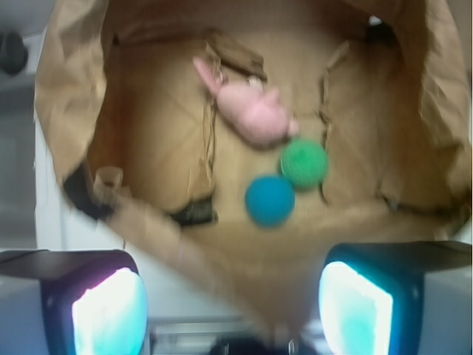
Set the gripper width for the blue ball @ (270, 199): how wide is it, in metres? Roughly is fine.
My estimate is 0.04 m.
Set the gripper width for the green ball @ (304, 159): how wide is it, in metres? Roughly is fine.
My estimate is 0.04 m.
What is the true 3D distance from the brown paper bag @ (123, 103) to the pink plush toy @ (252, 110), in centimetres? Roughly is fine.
Close to 12 cm.
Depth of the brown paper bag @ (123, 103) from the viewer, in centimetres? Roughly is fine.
I'd say 22 cm.
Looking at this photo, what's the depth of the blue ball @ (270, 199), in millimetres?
Depth: 191 mm.
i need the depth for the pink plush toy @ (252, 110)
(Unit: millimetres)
Close to 189 mm.
